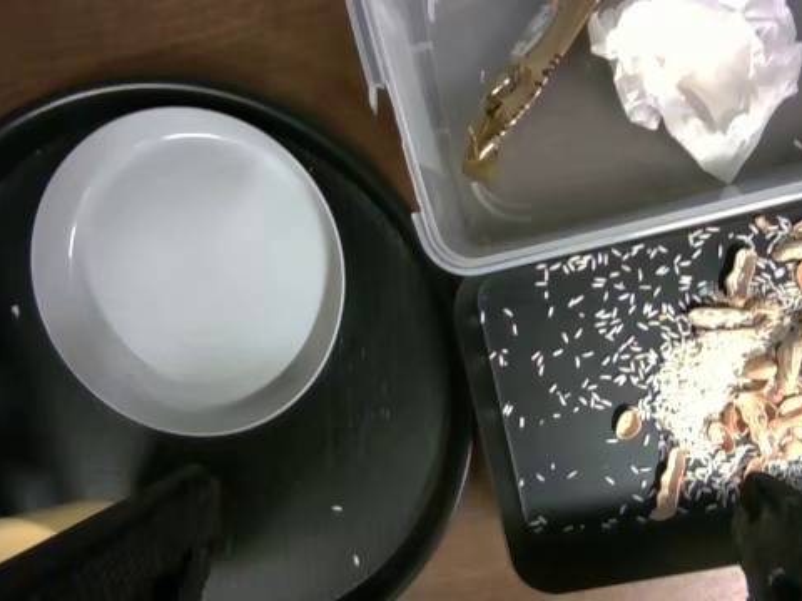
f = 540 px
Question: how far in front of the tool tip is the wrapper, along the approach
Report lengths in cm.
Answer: 22.2 centimeters

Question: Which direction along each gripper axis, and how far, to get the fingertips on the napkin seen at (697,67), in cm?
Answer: 10.6 centimeters right, 6.5 centimeters up, 20.9 centimeters forward

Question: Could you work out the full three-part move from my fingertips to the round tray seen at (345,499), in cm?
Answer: 8.1 centimeters left, 18.4 centimeters down, 18.4 centimeters forward

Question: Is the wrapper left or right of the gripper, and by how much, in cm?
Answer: 2.2 centimeters right

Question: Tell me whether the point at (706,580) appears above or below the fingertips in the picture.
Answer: below

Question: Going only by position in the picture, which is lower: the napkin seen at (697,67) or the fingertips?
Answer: the fingertips

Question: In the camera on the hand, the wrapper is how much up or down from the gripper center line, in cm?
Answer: 5.6 centimeters up

